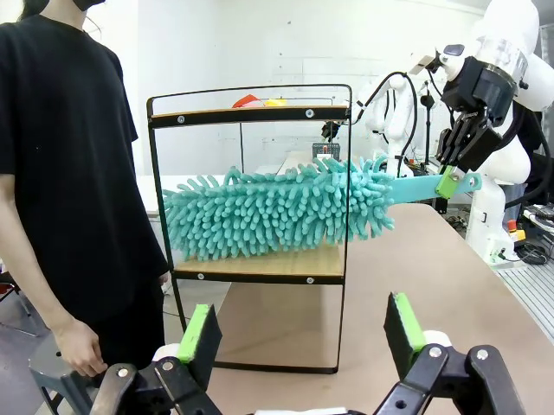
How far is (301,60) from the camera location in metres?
3.157

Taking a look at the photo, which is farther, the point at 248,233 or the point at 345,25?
the point at 345,25

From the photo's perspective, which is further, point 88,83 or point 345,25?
point 345,25

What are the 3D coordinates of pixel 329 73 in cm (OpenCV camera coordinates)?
(56.6, -153.0, 317.6)

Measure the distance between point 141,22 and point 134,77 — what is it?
388mm

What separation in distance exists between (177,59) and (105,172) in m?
2.081

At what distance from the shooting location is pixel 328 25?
9.776ft

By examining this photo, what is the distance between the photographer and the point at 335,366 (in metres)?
0.398

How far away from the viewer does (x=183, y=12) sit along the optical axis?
220.0 centimetres

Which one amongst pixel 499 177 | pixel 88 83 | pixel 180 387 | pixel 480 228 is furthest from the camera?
pixel 480 228

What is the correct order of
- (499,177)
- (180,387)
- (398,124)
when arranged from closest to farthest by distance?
(180,387) → (499,177) → (398,124)

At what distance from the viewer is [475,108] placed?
31.9 cm

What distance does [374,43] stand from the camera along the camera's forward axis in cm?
300.3

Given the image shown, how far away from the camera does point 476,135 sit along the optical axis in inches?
11.89

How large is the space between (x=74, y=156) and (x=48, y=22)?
0.266 m

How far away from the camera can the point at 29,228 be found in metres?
0.390

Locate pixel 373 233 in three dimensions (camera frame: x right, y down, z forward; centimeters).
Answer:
(11.2, 2.4, 35.6)

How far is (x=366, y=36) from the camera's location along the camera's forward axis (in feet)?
9.784

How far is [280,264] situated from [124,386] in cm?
28.7

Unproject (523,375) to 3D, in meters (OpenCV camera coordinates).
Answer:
(0.361, 0.240, 0.310)

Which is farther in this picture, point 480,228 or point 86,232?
point 480,228

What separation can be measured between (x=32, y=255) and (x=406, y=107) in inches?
88.45

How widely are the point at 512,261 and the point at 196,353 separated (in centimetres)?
112.5
